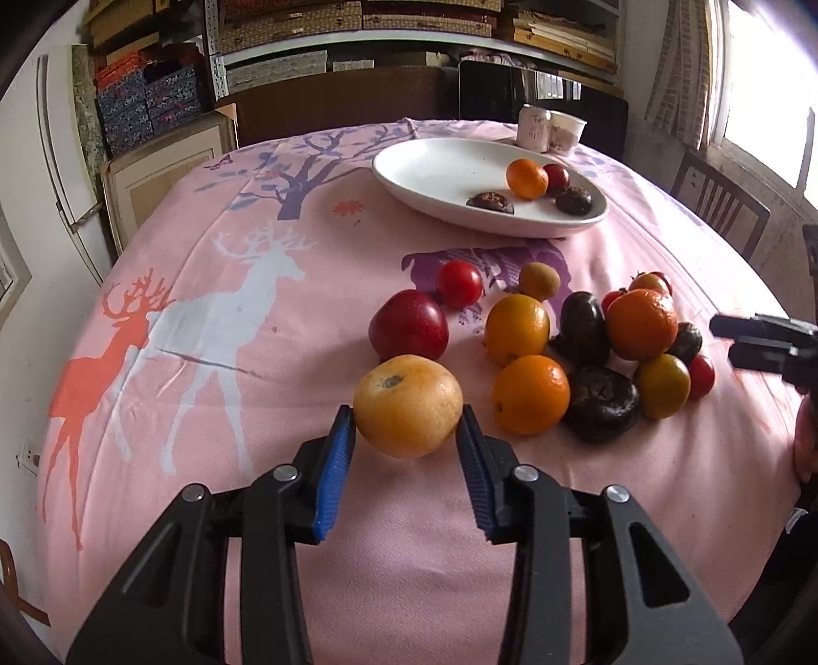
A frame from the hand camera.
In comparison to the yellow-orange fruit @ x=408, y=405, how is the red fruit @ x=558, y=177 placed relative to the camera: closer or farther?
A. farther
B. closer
A. farther
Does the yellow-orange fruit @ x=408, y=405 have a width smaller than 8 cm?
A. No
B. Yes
B. Yes
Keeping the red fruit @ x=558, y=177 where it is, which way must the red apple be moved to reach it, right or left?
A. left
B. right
B. right
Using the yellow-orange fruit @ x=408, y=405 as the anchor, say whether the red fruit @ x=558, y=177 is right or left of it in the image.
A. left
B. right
B. right
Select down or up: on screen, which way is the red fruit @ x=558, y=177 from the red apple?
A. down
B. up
B. up
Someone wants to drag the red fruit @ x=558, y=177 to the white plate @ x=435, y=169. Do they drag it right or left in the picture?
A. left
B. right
A. left
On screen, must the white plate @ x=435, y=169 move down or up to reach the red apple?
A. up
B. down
B. down
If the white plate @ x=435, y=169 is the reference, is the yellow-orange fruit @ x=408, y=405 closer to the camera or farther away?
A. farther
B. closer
B. closer
